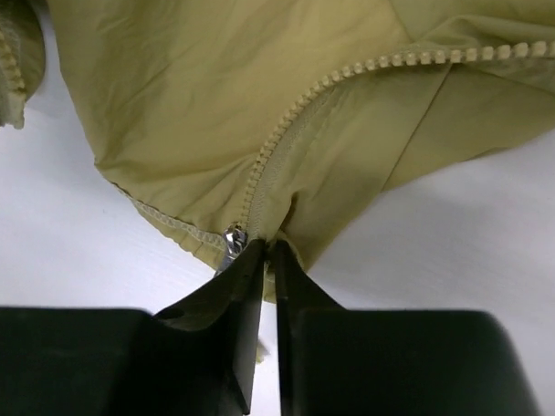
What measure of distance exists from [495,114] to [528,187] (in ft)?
0.09

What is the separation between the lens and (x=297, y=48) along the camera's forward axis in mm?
120

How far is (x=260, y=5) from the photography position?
0.12m

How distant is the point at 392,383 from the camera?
3.0 centimetres

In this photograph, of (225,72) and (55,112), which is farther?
(55,112)

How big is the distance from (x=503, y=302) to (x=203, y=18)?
0.15 metres

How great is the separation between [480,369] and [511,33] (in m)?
0.11

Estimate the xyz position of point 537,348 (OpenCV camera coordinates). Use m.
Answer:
(0.103, 0.056, 0.140)

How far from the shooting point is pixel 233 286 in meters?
0.10

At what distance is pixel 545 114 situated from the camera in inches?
4.16

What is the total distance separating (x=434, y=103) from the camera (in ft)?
0.37

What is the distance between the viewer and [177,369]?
0.161 ft

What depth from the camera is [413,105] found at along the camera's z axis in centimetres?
11.5

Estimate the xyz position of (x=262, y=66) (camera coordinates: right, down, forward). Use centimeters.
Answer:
(-0.5, -5.0, 12.5)

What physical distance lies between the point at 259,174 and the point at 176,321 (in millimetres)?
77

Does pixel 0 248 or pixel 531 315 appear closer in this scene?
pixel 531 315

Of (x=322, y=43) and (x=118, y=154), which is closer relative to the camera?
(x=322, y=43)

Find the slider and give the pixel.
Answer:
(231, 237)
